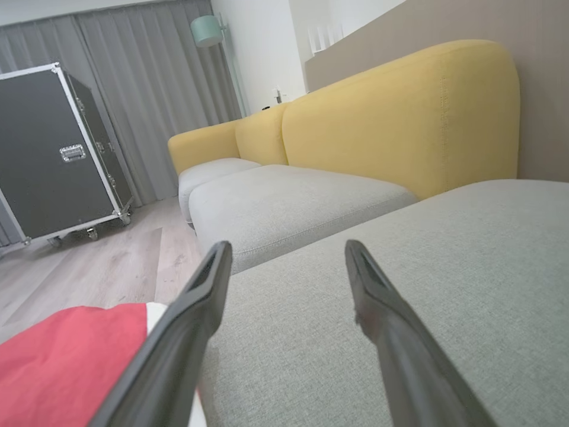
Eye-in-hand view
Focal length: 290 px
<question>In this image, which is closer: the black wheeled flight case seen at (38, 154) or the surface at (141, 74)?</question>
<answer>the black wheeled flight case seen at (38, 154)</answer>
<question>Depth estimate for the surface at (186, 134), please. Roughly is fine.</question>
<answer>approx. 2.7 m</answer>
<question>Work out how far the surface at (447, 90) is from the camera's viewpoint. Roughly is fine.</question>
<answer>approx. 0.7 m</answer>
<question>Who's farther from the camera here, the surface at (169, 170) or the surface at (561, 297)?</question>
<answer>the surface at (169, 170)</answer>
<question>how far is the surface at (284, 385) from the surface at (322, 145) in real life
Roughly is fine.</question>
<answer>approx. 1.2 m</answer>
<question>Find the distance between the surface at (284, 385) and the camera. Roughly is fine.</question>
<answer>approx. 0.2 m</answer>
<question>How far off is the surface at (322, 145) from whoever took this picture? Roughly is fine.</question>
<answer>approx. 1.3 m</answer>
